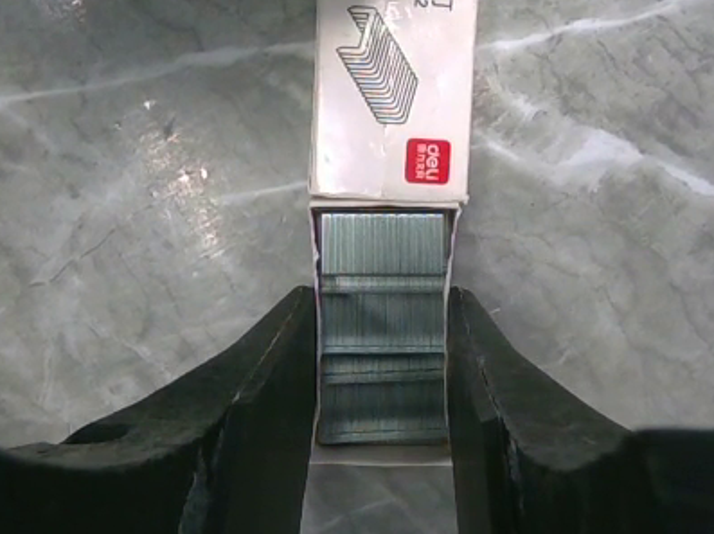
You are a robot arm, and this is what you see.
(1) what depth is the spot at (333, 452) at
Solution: 0.150 m.
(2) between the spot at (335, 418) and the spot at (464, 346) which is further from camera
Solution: The spot at (335, 418).
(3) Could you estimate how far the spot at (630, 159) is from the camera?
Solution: 0.146 m.
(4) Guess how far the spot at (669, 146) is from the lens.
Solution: 0.145 m.
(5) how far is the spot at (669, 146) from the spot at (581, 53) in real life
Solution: 0.027 m.
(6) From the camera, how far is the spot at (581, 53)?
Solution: 0.144 m.
